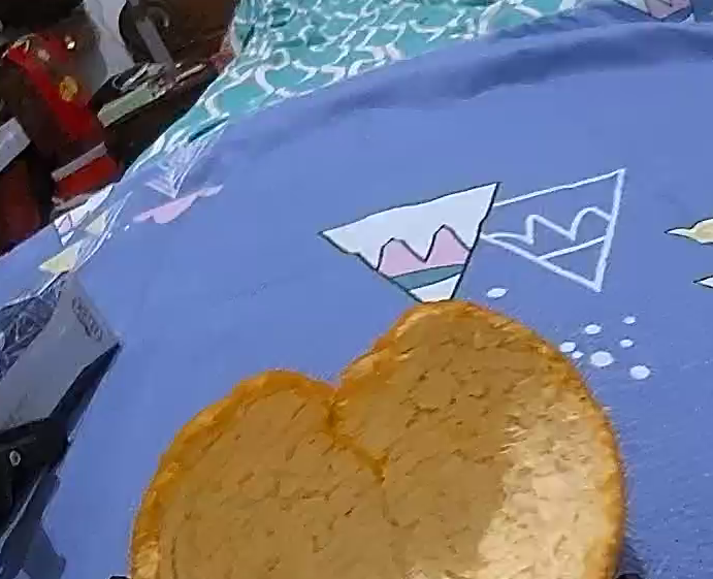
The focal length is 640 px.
Which is the closer of the two, the spot at <282, 87> or the spot at <292, 491>?

The spot at <292, 491>

I'd like to know the distance between the spot at <282, 87> and the spot at <88, 253>.

463 mm

The spot at <330, 147> — depth?

451 mm

Which is the more distant of the spot at <359, 40> and the spot at <52, 123>?

The spot at <52, 123>

So which is further, the spot at <88, 253> or the spot at <489, 155>?

The spot at <88, 253>

